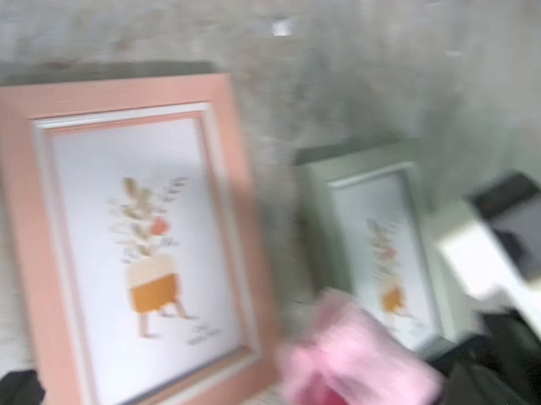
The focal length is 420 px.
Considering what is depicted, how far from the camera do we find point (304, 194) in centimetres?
32.8

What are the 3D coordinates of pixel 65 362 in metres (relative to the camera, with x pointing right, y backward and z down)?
(-0.108, -0.226, 0.077)

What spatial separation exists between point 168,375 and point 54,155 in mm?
135

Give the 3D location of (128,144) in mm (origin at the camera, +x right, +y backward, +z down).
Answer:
(-85, -243, -33)

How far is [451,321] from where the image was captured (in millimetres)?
407

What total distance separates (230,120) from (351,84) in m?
0.14

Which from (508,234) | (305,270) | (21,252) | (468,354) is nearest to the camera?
(508,234)

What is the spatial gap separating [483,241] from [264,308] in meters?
0.15

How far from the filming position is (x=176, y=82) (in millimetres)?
258

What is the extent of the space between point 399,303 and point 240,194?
0.17m

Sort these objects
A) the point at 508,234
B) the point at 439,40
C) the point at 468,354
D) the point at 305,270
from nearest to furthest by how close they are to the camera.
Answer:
the point at 508,234 < the point at 468,354 < the point at 305,270 < the point at 439,40

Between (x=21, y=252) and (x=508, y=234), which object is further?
(x=21, y=252)

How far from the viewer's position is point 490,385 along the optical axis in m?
0.09

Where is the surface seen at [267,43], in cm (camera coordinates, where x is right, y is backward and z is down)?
(-0.3, -31.7, -11.7)

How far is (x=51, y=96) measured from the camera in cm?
21.4

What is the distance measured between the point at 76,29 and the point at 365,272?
0.27 metres

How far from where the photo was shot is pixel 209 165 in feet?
0.91

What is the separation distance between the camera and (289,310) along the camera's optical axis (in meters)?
0.31

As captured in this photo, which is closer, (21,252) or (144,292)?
(21,252)

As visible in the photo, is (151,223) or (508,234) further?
(151,223)

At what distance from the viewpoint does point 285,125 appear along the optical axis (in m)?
0.32

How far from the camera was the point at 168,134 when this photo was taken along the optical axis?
0.26 m

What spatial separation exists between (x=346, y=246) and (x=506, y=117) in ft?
1.02
